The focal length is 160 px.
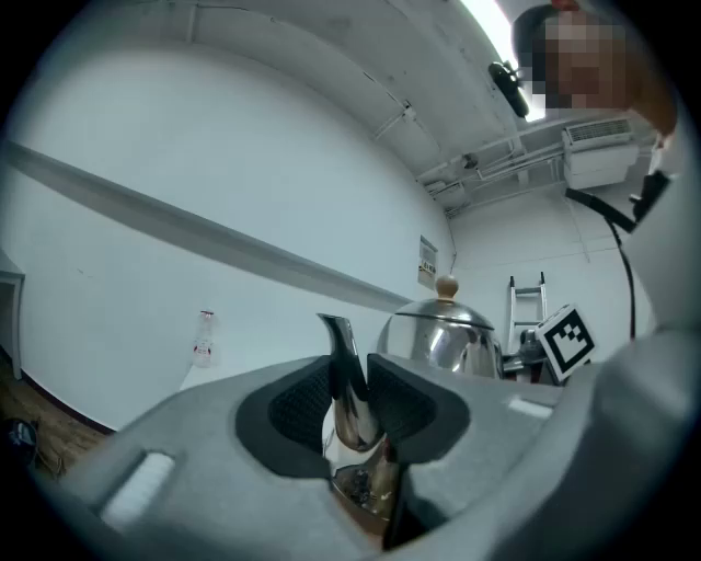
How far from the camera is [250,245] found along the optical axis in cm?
83.2

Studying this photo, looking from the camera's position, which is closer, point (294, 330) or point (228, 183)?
point (228, 183)

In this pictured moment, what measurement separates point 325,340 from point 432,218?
1.872m

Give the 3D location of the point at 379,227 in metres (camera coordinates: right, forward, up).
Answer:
(0.227, 1.268, 0.408)

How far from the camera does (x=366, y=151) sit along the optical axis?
129.0 cm

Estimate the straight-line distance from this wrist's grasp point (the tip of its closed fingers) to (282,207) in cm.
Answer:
90.7

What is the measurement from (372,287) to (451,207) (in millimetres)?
2004

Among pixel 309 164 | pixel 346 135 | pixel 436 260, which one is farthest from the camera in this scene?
pixel 436 260

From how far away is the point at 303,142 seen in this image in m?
0.911

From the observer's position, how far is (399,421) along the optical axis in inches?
2.88

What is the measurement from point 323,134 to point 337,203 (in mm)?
615

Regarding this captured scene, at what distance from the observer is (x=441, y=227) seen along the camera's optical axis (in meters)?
2.062

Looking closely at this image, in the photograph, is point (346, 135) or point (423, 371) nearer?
point (423, 371)

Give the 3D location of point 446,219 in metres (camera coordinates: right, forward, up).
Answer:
(1.439, 2.217, 0.891)

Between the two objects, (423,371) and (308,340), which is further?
(308,340)

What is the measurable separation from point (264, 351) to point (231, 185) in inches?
35.37

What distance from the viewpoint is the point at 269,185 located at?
0.774 metres

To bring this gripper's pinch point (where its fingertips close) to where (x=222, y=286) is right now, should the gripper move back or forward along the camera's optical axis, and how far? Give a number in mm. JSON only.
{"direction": "forward", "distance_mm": 628}

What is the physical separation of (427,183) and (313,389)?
2.471 meters

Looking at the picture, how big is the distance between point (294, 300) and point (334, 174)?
2.948 ft

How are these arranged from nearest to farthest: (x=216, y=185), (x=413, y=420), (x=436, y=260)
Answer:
1. (x=413, y=420)
2. (x=216, y=185)
3. (x=436, y=260)

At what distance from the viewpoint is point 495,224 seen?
169.7 cm

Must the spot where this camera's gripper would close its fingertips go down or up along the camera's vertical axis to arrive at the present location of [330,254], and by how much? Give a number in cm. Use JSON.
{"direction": "up", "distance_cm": 19.6}

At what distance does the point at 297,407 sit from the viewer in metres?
0.069

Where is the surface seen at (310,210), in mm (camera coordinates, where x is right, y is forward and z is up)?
(-237, 915, 398)

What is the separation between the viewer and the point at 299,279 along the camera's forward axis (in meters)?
0.994

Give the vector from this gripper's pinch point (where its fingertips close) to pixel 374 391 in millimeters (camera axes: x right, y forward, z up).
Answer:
(7, -13, -22)
